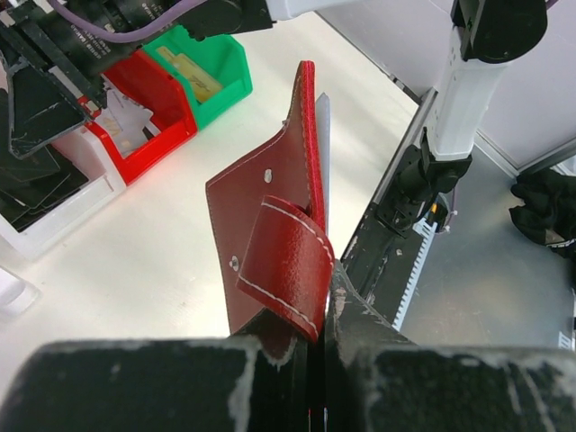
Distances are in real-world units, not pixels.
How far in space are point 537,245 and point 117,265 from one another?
80.3 centimetres

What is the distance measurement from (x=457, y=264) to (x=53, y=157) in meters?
0.616

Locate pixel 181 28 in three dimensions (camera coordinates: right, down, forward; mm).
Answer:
(-151, -269, 571)

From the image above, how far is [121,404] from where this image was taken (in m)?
0.033

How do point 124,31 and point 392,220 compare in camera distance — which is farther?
point 392,220

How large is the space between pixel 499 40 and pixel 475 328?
0.468 metres

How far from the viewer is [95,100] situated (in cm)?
35.0

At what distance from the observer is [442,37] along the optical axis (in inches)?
29.87

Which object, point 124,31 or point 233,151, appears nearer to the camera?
point 124,31

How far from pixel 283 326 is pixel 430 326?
56.8cm

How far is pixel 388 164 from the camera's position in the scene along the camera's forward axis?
69.3 cm

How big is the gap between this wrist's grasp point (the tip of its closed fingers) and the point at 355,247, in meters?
0.447

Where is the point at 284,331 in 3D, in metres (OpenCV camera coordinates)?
(0.000, 0.024, 0.082)

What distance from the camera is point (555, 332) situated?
0.706 m

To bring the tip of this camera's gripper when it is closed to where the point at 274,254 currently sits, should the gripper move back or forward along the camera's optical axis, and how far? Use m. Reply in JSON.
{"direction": "back", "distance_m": 0.062}

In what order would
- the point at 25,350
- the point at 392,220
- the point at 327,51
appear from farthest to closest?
the point at 327,51 > the point at 392,220 > the point at 25,350

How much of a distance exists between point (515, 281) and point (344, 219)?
0.389 metres

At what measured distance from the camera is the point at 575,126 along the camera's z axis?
0.739 m

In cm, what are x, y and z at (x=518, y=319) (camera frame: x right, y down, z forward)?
(42.5, 19.2, 67.6)

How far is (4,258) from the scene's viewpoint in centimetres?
40.7

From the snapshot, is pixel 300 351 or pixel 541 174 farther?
pixel 541 174

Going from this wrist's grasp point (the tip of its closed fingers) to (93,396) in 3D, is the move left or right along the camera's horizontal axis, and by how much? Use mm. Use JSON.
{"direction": "left", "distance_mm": 28}

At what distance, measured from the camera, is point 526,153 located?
2.731 feet

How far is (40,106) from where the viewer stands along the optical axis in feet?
1.177

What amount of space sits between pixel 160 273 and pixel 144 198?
0.310ft

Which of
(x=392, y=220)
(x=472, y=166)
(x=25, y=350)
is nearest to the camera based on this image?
(x=25, y=350)

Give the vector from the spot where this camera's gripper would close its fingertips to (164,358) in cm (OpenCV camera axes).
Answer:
(-2.3, -0.6, -11.4)
